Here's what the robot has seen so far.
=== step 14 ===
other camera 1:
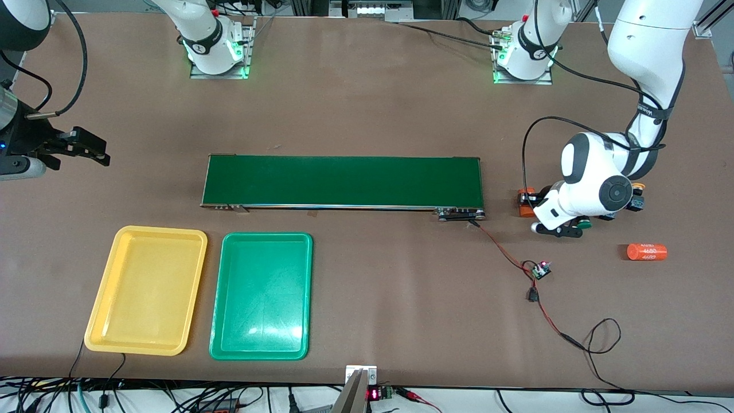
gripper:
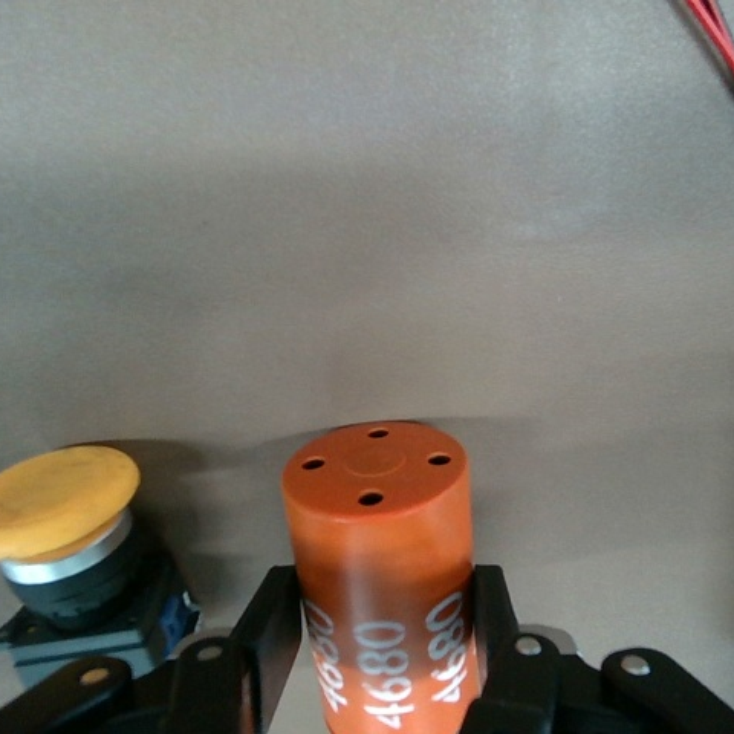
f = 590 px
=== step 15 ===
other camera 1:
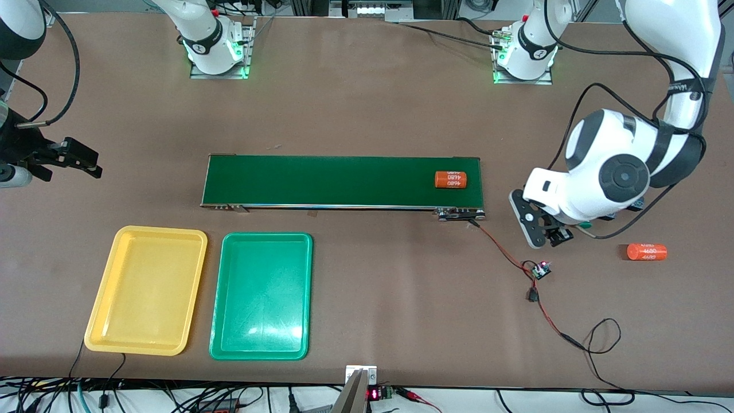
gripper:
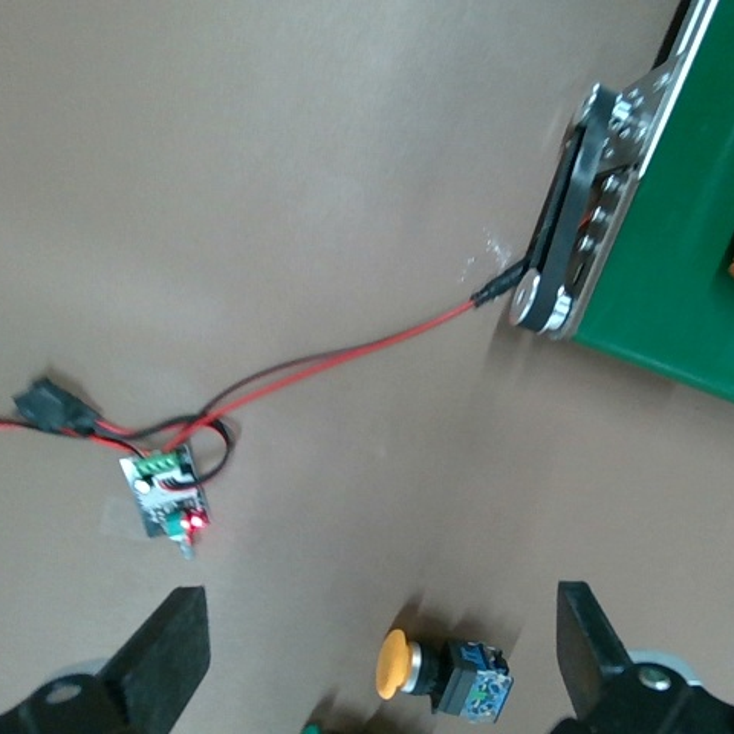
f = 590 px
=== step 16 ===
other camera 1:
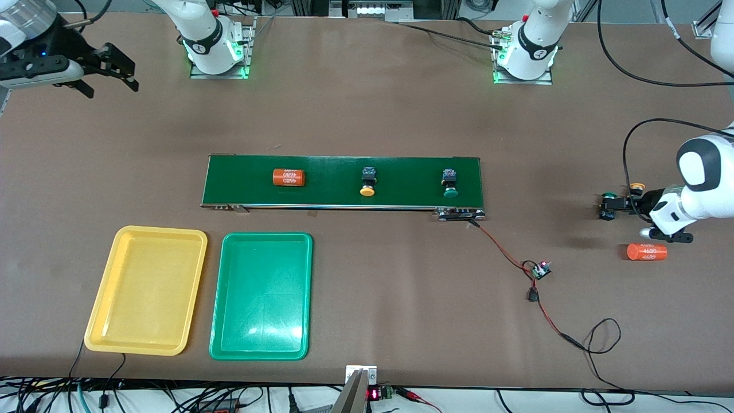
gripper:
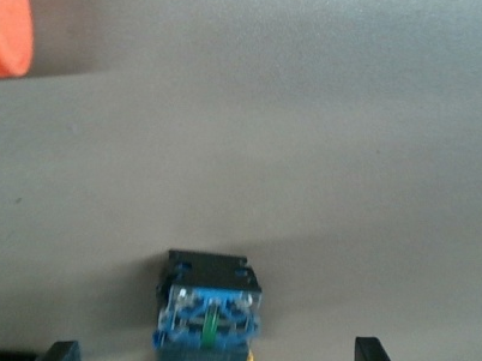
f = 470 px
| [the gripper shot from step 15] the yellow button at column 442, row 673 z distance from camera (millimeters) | 355 |
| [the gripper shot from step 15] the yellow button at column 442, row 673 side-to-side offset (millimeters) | right: 21 |
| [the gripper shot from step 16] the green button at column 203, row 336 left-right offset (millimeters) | left: 6 |
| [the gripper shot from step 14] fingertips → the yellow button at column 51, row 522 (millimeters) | 85 |
